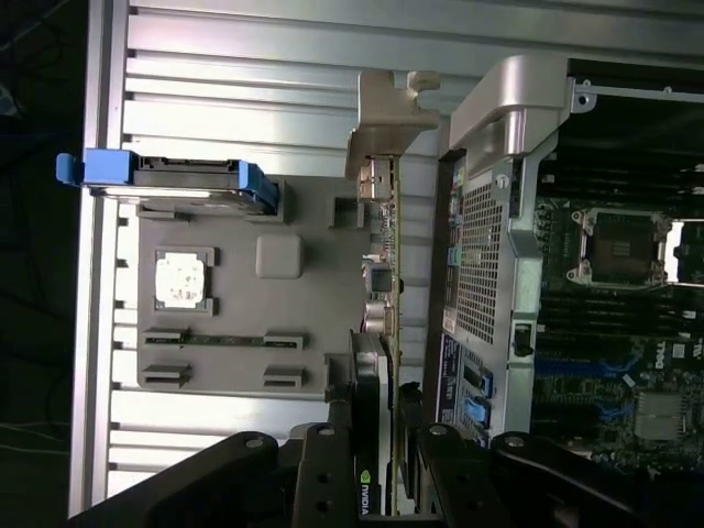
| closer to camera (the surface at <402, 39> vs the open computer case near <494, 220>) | The open computer case near <494, 220>. |
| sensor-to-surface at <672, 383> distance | 417 mm. |
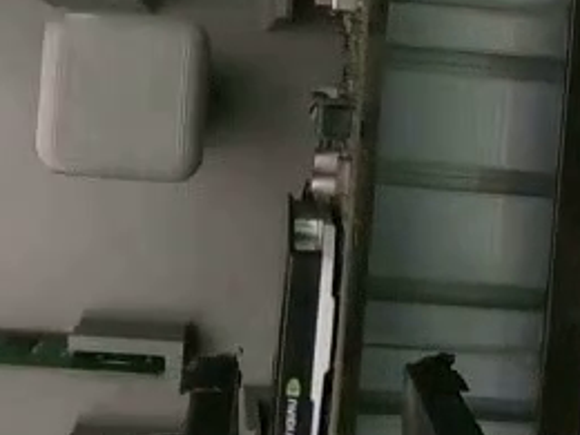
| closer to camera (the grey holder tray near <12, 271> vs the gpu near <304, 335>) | The gpu. |
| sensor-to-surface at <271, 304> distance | 303 mm. |
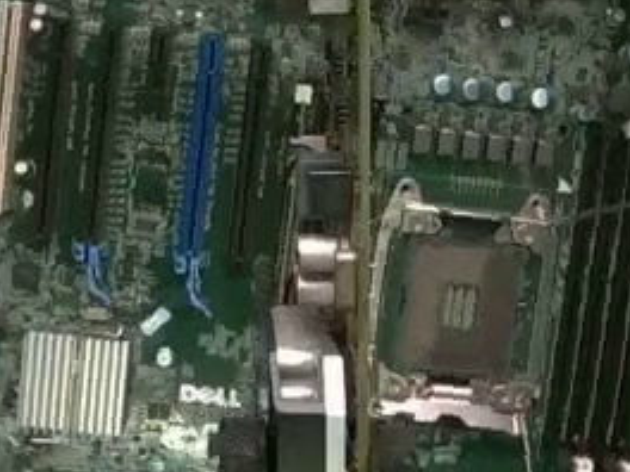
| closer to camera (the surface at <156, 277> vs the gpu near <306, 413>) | The gpu near <306, 413>. |
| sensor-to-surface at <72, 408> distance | 395 mm. |
